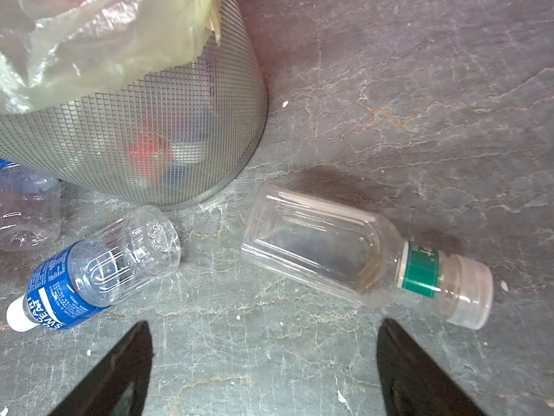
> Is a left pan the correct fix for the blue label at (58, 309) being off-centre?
yes
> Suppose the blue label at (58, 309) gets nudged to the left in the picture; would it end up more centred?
no
